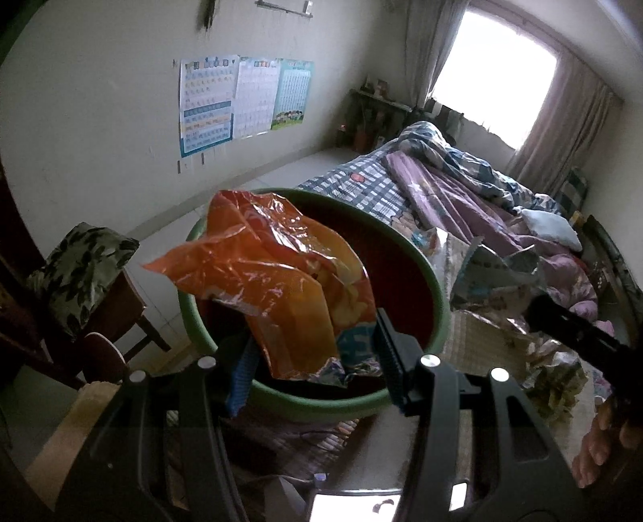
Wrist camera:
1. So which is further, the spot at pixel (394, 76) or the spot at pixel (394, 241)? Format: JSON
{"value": "spot at pixel (394, 76)"}
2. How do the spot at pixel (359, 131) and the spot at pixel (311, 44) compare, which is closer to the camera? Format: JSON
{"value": "spot at pixel (311, 44)"}
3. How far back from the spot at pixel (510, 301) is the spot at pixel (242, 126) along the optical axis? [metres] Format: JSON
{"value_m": 1.33}
